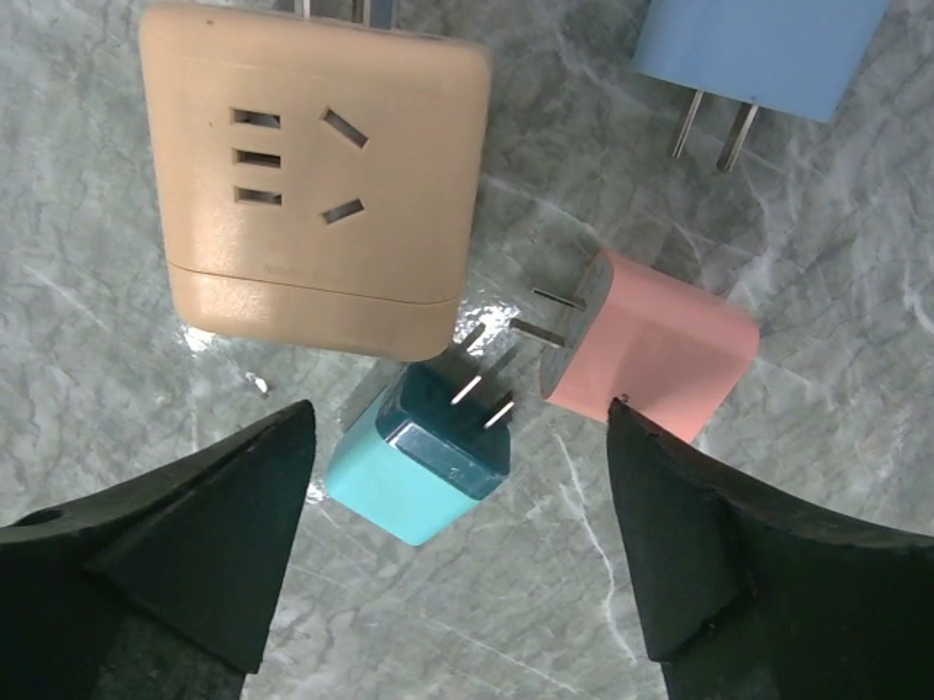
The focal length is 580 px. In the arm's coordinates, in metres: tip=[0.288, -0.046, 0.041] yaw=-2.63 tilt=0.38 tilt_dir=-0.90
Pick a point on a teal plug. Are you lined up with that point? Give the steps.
Teal plug: pixel (423, 455)
Where the gripper would land: (468, 356)
Offset right in the image ≈ -0.010 m
Offset up in the image ≈ -0.017 m
Image right, in the arm's axes = (cos(yaw), sin(yaw)) = (cos(-2.63), sin(-2.63)) = (-0.872, -0.490)
Image up, in the arm's axes = (-sin(yaw), cos(yaw)) = (0.490, -0.872)
Move = offset right × image right + offset up × image up = -0.010 × (-0.872, -0.490) + (-0.017) × (0.490, -0.872) = (0.000, 0.020) m
Target = tip + move = (0.288, -0.046) + (0.000, 0.020) = (0.288, -0.026) m
Distance to move = √(0.000² + 0.020²) = 0.02000 m
Lined up (within 0.02 m)? 0.02000 ≥ 0.02, so no
